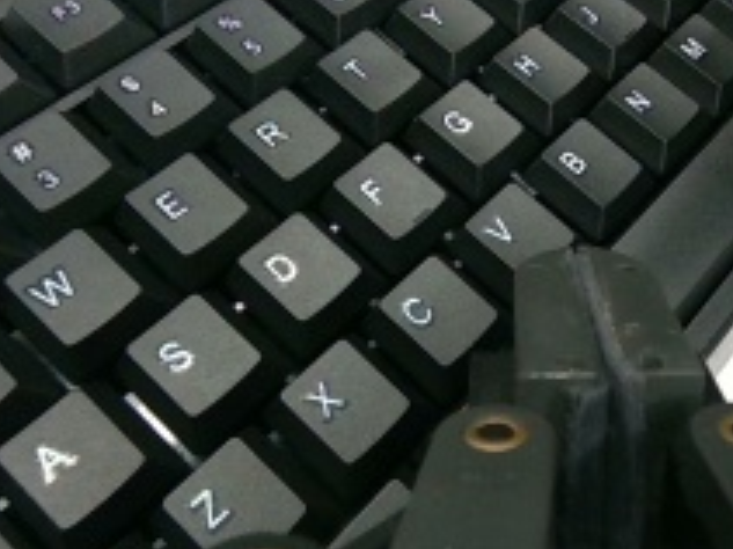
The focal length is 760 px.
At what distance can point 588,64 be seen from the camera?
0.136 m

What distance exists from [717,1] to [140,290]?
0.388 ft

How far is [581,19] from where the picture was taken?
13.5cm

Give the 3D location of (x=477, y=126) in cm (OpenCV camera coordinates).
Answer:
(1.9, -2.5, 12.4)

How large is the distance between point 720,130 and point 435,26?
5.5 cm

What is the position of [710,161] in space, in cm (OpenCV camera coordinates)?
(6.1, -2.0, 12.5)

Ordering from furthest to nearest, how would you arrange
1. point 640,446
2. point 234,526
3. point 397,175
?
point 397,175, point 234,526, point 640,446

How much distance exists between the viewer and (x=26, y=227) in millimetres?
121

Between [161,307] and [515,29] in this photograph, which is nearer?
[161,307]

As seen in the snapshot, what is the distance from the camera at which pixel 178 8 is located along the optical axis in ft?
0.447

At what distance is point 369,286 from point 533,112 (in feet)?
0.141

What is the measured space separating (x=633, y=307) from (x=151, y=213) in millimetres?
71

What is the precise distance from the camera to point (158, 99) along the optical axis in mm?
126

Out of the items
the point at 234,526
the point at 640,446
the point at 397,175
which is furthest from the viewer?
the point at 397,175

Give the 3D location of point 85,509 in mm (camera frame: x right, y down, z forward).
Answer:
(-34, 29, 101)

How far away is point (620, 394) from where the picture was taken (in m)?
0.072

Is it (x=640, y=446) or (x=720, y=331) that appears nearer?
(x=640, y=446)

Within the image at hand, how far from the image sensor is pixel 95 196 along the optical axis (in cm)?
12.1

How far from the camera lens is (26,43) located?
0.134 meters

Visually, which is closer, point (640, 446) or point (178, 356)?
point (640, 446)

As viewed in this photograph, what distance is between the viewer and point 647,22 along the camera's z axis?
0.136 meters

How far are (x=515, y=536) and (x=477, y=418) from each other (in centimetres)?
1.6

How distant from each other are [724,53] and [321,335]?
0.302 ft
